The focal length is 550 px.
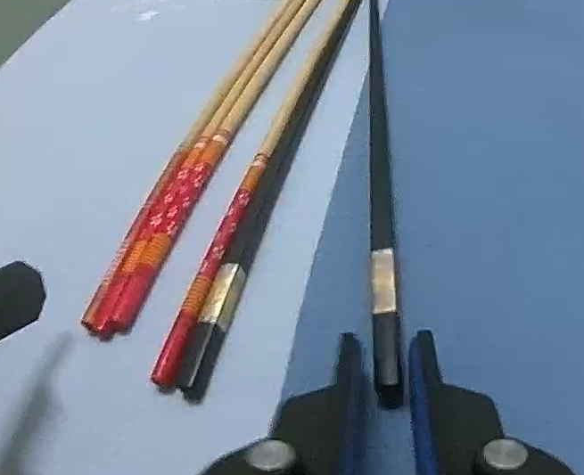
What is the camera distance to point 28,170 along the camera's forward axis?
254 millimetres

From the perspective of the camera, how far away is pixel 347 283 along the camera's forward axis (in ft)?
0.492

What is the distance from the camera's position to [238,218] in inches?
6.88

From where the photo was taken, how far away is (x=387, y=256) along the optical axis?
0.145 meters

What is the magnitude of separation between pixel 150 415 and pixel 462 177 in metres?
0.116

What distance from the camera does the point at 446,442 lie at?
0.080 m

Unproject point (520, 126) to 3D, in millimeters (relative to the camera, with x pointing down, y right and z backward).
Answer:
(-38, 77, -172)

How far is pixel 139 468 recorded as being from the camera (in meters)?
0.130

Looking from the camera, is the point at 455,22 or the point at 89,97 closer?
the point at 455,22

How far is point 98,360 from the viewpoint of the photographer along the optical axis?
0.520 feet

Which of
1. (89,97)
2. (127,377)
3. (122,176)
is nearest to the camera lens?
(127,377)

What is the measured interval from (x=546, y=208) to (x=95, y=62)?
0.937ft

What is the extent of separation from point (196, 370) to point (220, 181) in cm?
8.0

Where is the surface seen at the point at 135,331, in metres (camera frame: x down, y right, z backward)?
(0.029, -0.048, -0.162)

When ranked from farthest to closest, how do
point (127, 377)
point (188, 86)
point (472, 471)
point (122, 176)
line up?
point (188, 86) > point (122, 176) > point (127, 377) > point (472, 471)

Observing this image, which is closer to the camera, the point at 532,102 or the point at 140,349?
the point at 140,349

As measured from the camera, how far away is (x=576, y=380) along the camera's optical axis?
110mm

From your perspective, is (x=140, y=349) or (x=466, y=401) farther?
(x=140, y=349)

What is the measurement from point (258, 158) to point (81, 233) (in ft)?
0.251

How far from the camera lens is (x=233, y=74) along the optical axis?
0.799 feet

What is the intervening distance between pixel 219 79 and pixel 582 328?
0.643 ft

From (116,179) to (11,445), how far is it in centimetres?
11.6

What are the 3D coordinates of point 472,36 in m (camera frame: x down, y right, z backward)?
(-0.088, 0.077, -0.218)
